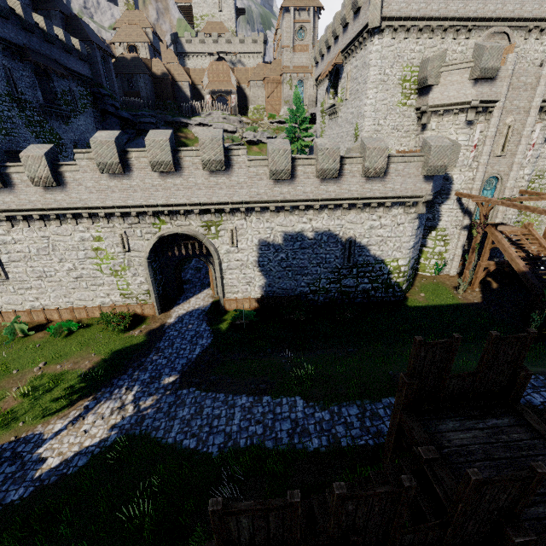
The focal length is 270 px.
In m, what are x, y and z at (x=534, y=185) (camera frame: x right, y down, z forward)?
(25.92, -8.67, 27.06)

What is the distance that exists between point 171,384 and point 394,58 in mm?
28647

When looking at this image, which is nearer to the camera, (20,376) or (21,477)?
(21,477)

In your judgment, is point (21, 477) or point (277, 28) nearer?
point (21, 477)

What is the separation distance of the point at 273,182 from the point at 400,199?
8.80 meters

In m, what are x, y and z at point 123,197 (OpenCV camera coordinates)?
(-9.36, -4.72, 17.06)

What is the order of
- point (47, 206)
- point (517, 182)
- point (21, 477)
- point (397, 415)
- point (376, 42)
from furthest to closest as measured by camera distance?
1. point (517, 182)
2. point (376, 42)
3. point (47, 206)
4. point (21, 477)
5. point (397, 415)

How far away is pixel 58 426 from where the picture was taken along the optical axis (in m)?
12.6

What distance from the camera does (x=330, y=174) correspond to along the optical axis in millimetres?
17156

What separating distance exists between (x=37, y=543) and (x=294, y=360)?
1154 centimetres

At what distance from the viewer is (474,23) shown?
21125 mm

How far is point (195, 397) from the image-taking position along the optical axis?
44.8ft

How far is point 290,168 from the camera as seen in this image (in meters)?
16.7

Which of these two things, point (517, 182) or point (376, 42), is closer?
point (376, 42)

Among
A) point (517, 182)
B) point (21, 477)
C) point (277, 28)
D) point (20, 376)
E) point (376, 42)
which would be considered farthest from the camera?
point (277, 28)

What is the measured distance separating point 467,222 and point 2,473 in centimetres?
3304

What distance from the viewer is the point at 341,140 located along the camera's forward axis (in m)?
30.0

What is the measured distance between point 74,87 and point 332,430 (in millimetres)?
43950

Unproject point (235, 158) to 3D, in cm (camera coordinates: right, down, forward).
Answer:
(-226, -700, 1666)

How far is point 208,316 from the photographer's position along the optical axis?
814 inches

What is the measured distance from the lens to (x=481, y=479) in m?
3.71

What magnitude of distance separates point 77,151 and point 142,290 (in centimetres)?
960

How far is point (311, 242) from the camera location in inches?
780
